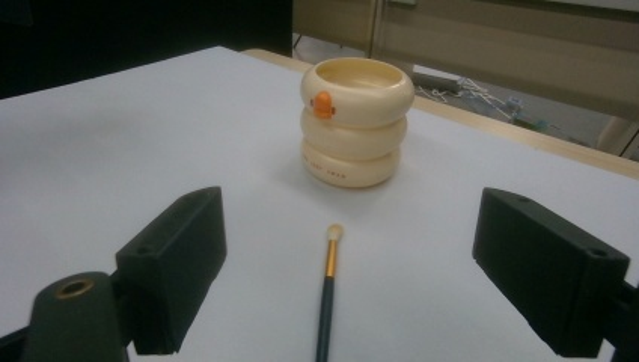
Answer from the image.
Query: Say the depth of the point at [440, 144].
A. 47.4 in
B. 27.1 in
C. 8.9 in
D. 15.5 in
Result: D.
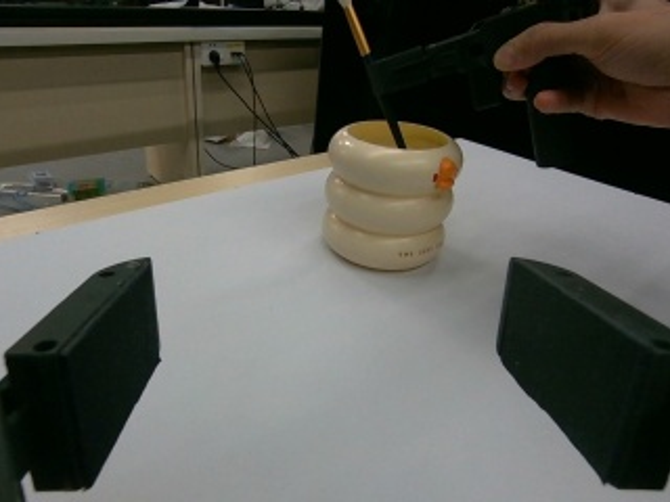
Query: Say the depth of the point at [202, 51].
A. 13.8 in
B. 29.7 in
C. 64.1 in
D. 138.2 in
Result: C.
